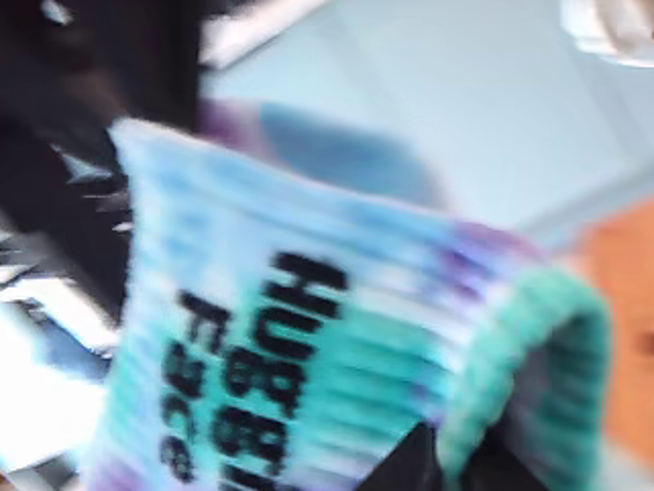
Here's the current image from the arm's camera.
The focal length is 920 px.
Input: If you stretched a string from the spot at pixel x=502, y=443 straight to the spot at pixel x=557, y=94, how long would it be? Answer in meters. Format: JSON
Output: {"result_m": 2.006}
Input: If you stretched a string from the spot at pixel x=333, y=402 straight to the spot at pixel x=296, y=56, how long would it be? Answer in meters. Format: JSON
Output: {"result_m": 2.027}
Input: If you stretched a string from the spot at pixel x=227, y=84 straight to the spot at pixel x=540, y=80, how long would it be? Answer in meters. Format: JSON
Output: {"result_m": 0.721}
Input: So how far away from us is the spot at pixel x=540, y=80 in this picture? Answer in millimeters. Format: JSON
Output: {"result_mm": 2019}
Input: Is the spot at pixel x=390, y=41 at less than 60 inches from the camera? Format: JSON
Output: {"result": false}
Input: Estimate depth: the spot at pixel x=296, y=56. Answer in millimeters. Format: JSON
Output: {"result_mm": 2110}
